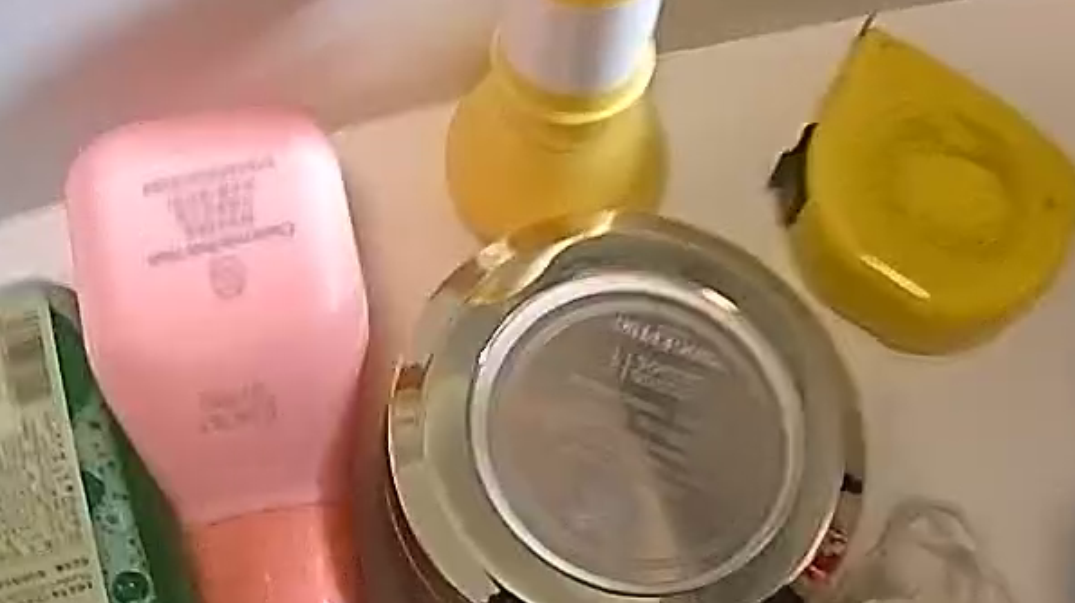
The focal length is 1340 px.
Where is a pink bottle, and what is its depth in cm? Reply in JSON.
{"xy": [224, 320], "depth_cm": 19.1}
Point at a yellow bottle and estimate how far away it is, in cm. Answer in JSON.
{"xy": [568, 31], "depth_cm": 18.3}
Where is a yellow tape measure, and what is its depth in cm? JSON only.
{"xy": [938, 203], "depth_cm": 22.3}
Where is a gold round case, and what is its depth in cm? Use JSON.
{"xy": [622, 446], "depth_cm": 19.4}
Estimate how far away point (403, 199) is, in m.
0.242
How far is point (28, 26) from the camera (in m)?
0.191
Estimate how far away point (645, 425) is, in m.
0.195
